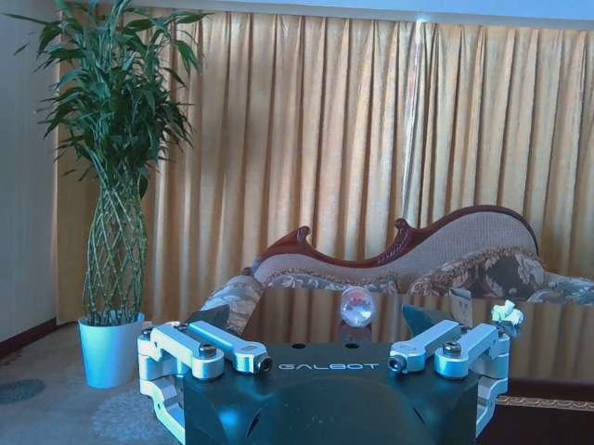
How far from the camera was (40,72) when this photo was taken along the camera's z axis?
8.004 feet

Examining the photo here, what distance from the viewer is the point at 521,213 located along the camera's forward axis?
261.0cm

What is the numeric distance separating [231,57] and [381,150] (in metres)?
1.25

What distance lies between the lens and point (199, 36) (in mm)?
2564

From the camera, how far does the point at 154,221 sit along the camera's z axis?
2.64 m

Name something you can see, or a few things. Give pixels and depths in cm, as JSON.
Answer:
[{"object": "bottle", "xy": [356, 305], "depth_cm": 65.4}, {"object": "paper wad", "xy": [506, 313], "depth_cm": 74.2}]

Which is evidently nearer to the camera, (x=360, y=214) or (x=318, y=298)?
(x=318, y=298)

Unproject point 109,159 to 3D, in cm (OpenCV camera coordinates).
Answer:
(-98.6, -35.2, 189.7)

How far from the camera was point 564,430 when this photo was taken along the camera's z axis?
51.8cm

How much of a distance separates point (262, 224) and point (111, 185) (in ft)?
3.49

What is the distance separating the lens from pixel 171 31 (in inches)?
100.34

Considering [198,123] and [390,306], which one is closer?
[390,306]

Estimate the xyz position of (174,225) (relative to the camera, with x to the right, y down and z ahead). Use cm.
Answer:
(-90.5, -1.1, 264.8)

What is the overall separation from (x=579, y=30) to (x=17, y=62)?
12.375ft

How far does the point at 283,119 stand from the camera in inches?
102.82

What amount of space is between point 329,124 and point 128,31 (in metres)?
1.35

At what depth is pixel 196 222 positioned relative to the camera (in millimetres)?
2649
